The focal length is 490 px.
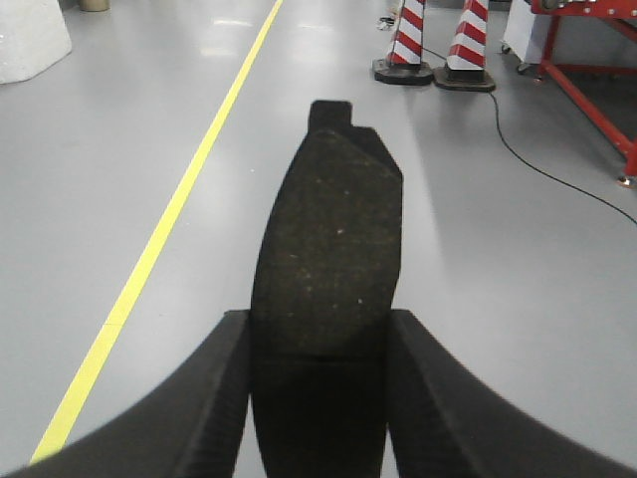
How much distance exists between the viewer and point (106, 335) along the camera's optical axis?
1.390m

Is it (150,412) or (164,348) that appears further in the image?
(164,348)

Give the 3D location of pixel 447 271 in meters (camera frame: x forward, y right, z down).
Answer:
(1.654, 0.438, 0.164)

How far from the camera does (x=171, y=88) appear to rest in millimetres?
2828

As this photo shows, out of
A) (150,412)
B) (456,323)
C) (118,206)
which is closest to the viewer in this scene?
(150,412)

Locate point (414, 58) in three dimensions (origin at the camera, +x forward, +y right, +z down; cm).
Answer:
(302.2, 59.7, -100.9)

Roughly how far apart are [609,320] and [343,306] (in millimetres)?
1663

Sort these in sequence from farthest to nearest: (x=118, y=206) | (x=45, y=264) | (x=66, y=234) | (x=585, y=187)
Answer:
(x=585, y=187)
(x=118, y=206)
(x=66, y=234)
(x=45, y=264)

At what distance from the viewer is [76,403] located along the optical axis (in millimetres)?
1218

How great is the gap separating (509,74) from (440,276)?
7.164 ft

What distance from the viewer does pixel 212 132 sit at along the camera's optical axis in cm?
238.8

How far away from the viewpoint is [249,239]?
174.1cm

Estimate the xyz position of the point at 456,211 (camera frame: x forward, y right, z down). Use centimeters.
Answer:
(194.0, 54.9, -4.4)

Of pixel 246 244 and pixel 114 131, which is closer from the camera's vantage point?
pixel 246 244

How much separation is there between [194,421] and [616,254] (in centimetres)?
200.8

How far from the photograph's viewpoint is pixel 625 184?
7.072 feet

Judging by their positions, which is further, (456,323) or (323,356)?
(456,323)

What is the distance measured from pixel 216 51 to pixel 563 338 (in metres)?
2.835

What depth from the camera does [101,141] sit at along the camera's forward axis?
2.270m

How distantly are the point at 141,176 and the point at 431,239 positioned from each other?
1.194m

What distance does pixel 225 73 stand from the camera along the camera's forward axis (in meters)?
3.053

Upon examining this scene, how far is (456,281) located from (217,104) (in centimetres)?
167.5

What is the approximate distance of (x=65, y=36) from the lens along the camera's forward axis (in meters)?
3.185
